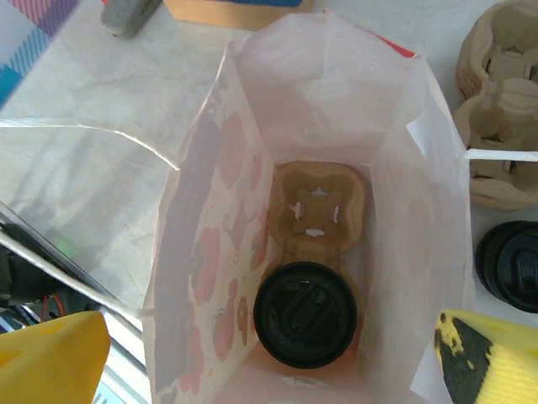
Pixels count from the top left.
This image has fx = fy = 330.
If an editor dragged the two together until they overlapped, respecting occlusion by depth, which of the brown cardboard carrier or the takeout coffee would get covered?
A. the takeout coffee B. the brown cardboard carrier
-> B.
In a y-up frame laid over the photo, is the y component of the offset vector from the takeout coffee toward the brown cardboard carrier positive or negative?
A. negative B. positive
-> B.
